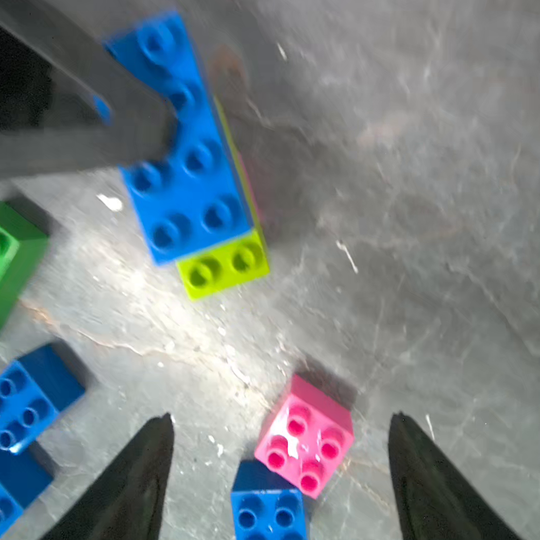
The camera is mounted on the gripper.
Q1. moving the blue oblong top brick at <21, 403> right: does that increase its distance from the gripper?
(1) Yes
(2) No
A1. 2

Q2. How do I get the blue oblong top brick at <21, 403> to the location of the pink square brick at <306, 436>? Answer in camera directions: left/right, up/down, forward/back.
(1) 13.2 centimeters right, then 0.5 centimeters down, then 1.6 centimeters back
(2) 13.2 centimeters left, then 0.5 centimeters down, then 1.6 centimeters back
A2. 1

